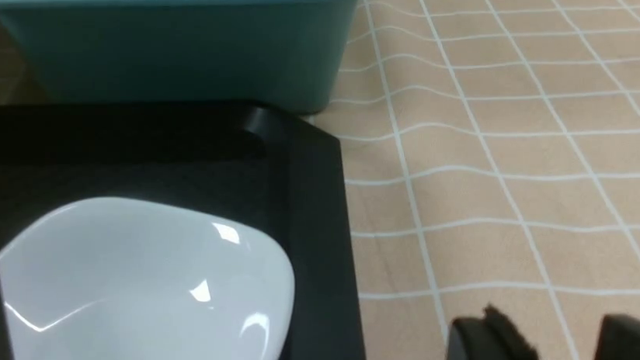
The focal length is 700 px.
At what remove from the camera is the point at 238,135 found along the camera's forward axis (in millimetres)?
398

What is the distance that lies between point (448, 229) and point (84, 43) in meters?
0.21

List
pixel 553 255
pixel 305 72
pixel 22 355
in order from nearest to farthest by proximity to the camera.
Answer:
pixel 22 355 < pixel 553 255 < pixel 305 72

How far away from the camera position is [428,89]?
444 mm

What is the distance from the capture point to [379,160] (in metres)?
0.39

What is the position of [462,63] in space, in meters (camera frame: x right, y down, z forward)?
(0.094, -0.077, 0.472)

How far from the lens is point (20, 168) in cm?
38.0

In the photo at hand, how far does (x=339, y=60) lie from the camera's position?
40.5 centimetres

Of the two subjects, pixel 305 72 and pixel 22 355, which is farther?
pixel 305 72

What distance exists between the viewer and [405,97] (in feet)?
1.44

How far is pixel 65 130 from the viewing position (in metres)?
0.40

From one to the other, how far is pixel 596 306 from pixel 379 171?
12.7 cm

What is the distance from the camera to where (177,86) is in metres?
0.41

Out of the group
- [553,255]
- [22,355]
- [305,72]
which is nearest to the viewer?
[22,355]

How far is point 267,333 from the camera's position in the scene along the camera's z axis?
0.26m

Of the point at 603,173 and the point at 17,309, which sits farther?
the point at 603,173

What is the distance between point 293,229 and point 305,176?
0.121ft

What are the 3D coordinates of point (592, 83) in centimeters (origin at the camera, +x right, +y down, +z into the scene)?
(16.9, -6.0, 45.1)

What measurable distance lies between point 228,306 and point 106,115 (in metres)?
0.17

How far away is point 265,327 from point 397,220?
114 millimetres

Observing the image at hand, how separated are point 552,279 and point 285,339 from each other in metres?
0.13

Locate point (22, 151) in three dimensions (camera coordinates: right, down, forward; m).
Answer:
(-0.168, -0.016, 0.391)

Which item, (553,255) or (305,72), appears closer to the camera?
(553,255)
